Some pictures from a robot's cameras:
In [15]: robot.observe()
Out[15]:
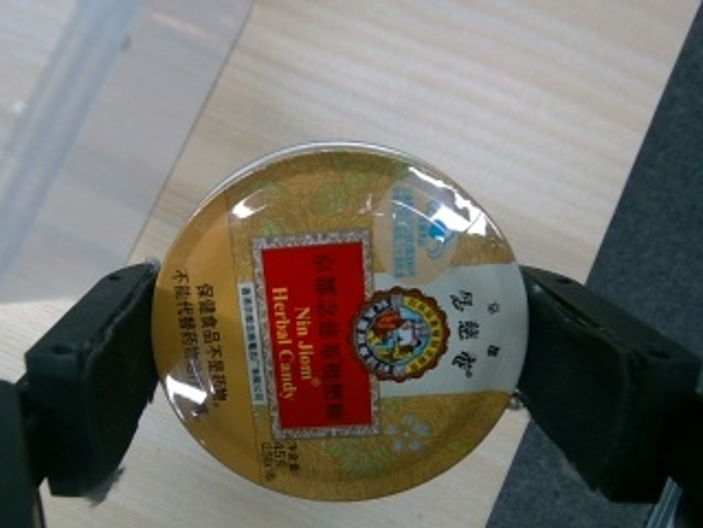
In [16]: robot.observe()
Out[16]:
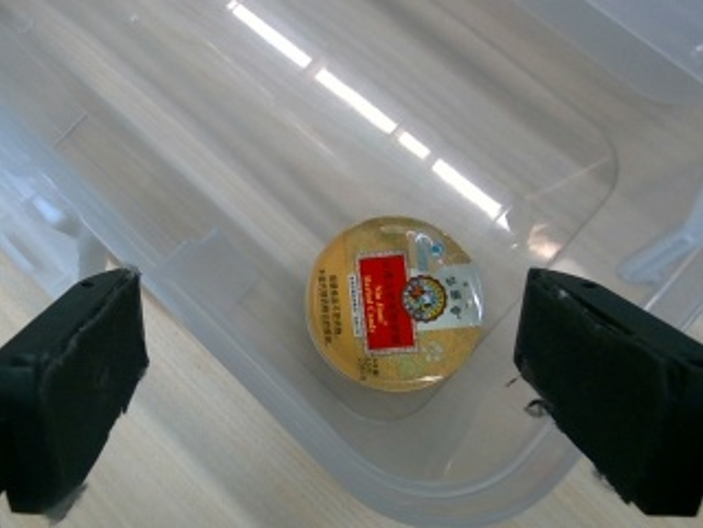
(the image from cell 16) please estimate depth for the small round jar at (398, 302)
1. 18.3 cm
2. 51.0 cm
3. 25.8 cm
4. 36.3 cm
1
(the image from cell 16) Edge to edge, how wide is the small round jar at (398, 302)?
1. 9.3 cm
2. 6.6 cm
2
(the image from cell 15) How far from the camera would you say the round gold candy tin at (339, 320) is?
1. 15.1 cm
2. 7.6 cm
2
